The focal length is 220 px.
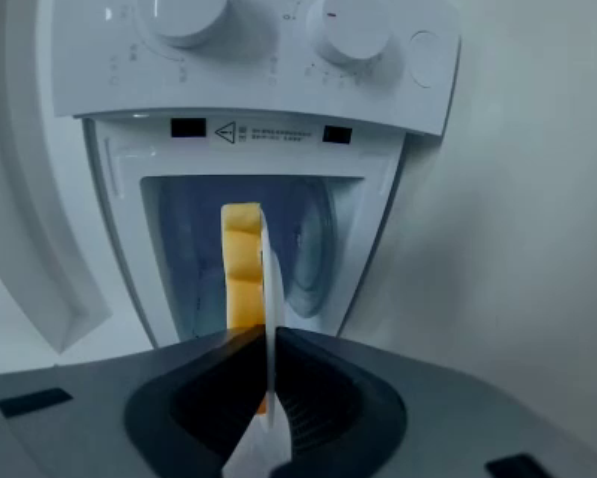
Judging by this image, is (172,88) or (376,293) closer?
(172,88)

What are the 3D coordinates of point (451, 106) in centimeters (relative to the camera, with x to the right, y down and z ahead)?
(12.6, -10.2, 14.6)

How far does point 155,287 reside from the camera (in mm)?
175

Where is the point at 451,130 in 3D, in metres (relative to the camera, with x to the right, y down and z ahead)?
(0.125, -0.083, 0.151)

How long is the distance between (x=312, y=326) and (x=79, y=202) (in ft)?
1.870

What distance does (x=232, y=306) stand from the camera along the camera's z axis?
11.7 centimetres

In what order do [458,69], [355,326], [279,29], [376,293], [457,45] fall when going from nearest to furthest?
[279,29]
[457,45]
[458,69]
[376,293]
[355,326]

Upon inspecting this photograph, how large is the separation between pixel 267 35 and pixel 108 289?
76.4cm

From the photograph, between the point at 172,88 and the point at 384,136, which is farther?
the point at 384,136

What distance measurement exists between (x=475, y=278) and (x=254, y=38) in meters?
0.207

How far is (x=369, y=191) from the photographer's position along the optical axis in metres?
0.195

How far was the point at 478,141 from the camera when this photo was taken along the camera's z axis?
5.21 inches

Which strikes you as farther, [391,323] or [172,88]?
[391,323]

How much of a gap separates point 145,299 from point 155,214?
0.279 feet

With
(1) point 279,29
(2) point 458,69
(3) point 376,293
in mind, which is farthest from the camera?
(3) point 376,293

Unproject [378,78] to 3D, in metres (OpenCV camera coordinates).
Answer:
(0.048, -0.091, 0.108)

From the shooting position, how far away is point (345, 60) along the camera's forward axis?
90 mm

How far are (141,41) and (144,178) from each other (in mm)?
87

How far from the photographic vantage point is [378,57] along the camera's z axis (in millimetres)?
100

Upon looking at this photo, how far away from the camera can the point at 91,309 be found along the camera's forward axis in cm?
56.8

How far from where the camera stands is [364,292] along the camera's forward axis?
0.942 feet

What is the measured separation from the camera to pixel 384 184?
0.195 meters

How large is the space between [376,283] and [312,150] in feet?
0.593
